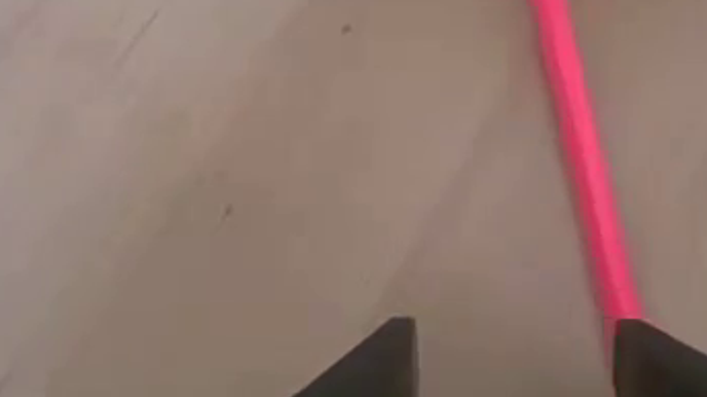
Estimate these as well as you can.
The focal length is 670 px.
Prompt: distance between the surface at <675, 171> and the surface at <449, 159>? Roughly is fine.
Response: 2 inches.

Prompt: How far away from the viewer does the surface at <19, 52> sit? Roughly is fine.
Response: 6 inches.

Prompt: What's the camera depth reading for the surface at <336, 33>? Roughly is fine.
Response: 6 inches.

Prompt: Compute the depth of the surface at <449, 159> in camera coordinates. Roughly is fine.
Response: 6 inches.

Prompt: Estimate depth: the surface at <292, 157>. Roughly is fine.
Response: 6 inches.

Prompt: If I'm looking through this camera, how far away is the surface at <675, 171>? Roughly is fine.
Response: 6 inches.

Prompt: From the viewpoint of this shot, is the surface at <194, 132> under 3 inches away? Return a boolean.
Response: False

